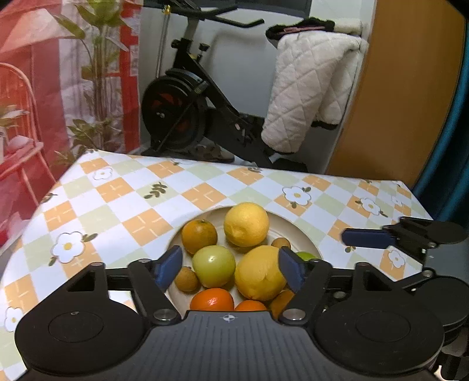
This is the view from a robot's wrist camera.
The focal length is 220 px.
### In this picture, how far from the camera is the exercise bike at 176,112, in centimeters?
About 111.2 cm

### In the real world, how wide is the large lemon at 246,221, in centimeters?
About 5.5 cm

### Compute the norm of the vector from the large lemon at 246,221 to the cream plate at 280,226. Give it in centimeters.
About 7.3 cm

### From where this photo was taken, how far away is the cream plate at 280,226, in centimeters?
About 30.5 cm

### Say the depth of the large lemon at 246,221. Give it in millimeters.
About 256 mm

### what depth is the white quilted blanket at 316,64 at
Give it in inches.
About 23.2 in

